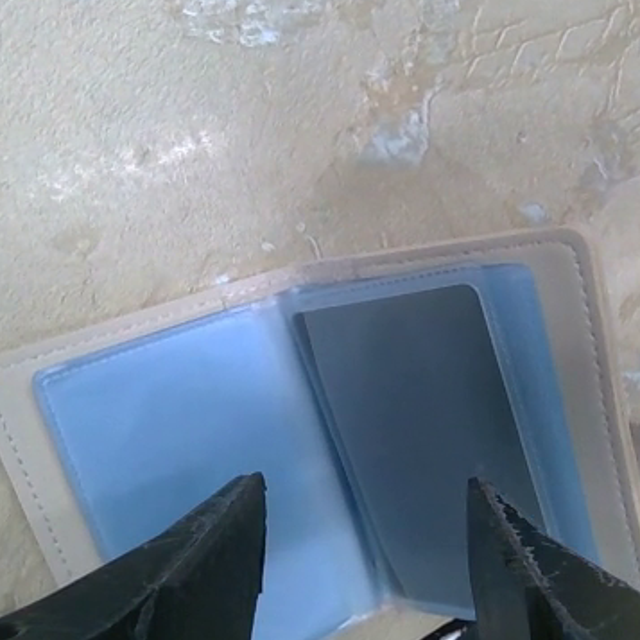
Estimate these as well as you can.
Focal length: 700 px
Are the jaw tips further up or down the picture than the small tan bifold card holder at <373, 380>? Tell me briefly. The jaw tips are further down in the picture.
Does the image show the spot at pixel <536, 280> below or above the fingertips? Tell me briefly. In the image, the spot at pixel <536, 280> is above the fingertips.
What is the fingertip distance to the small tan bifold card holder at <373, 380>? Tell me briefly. Something like 2.9 cm.
